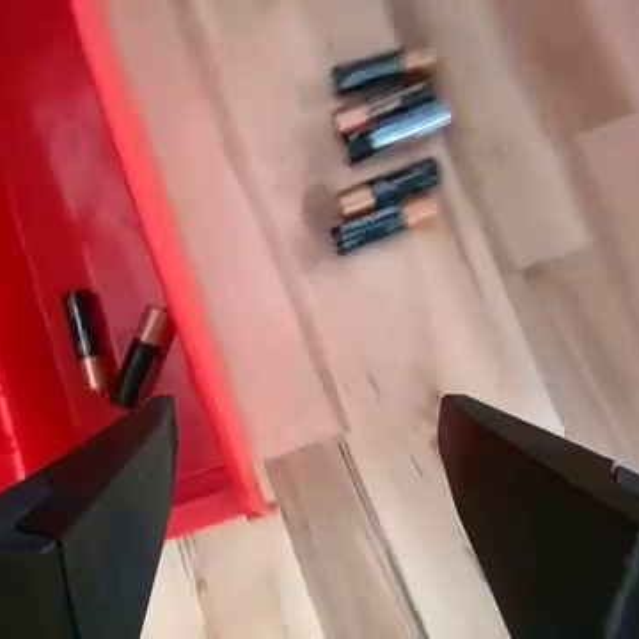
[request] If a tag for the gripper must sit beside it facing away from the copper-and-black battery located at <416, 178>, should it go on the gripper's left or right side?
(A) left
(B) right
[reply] (A)
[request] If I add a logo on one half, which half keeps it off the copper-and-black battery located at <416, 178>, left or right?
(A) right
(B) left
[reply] (B)
